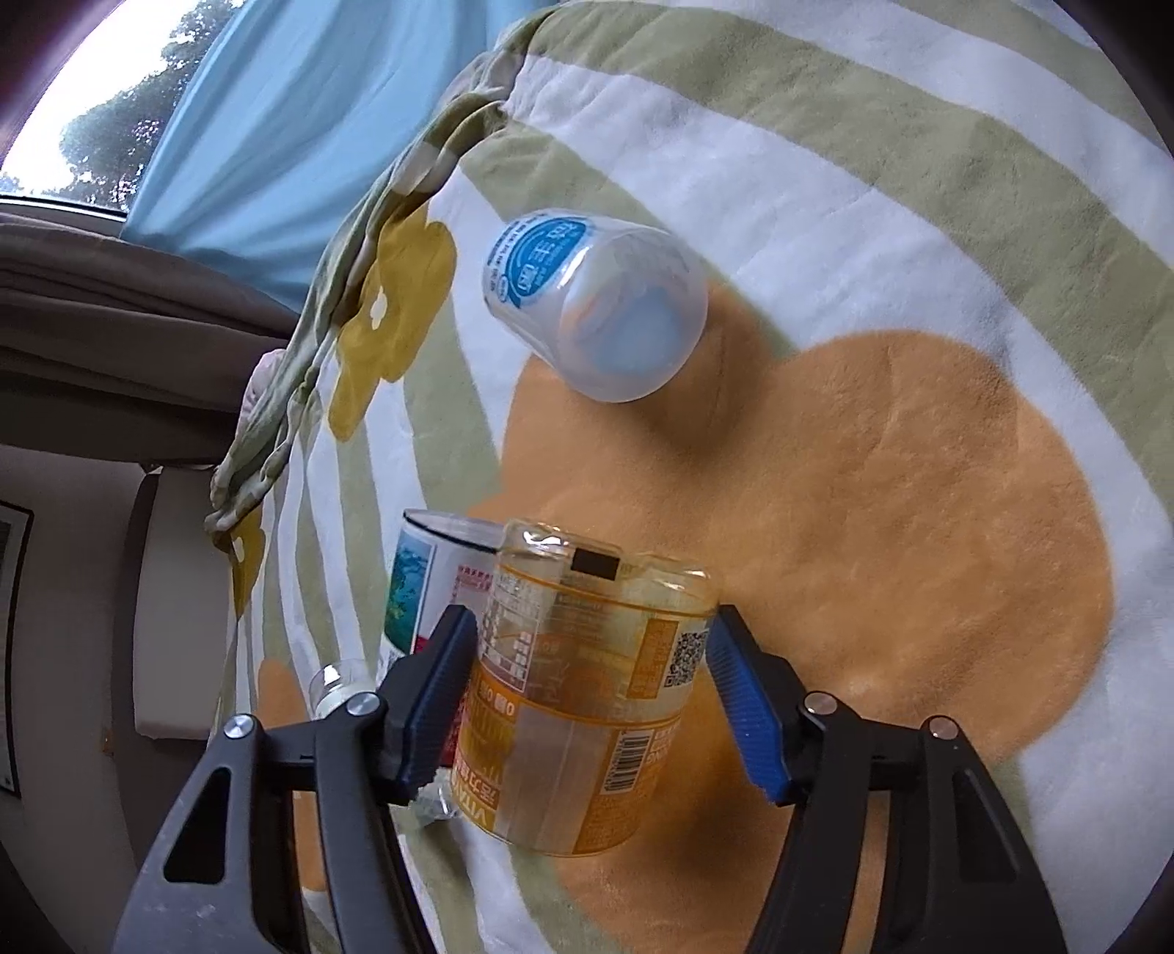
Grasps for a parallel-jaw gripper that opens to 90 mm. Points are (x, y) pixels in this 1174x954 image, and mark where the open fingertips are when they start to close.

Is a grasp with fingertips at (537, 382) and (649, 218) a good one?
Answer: Yes

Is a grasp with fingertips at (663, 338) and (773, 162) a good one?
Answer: No

